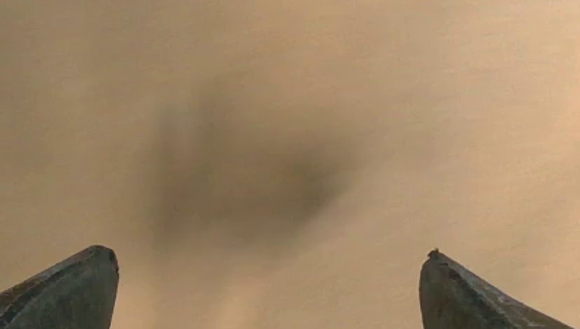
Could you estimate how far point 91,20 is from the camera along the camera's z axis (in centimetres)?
17.8

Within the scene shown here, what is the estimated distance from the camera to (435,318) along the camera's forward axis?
0.131 meters

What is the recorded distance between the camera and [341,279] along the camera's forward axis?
7.67 inches

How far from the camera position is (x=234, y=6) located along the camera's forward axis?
18.0 cm

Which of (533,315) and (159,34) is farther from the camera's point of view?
(159,34)

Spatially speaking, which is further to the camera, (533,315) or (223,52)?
(223,52)

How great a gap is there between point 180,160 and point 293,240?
0.043 metres

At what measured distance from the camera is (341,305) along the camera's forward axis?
196 mm

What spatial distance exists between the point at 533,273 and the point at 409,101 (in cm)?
7.1

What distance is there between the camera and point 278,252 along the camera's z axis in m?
0.192

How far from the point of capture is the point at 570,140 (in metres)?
0.191

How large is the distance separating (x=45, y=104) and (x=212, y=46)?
0.174 ft

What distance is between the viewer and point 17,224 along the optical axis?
18.6 centimetres

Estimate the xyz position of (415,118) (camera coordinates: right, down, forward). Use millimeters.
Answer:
(39, -14, 189)

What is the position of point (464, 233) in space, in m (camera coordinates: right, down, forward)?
(0.057, 0.022, 0.195)

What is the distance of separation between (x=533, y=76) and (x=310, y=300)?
9.9cm

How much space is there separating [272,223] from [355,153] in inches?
1.33

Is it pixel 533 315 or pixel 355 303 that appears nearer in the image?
pixel 533 315

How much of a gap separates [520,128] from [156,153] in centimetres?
11.4

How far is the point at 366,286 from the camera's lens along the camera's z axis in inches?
7.71

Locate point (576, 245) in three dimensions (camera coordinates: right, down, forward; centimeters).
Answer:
(9.4, 2.7, 19.7)
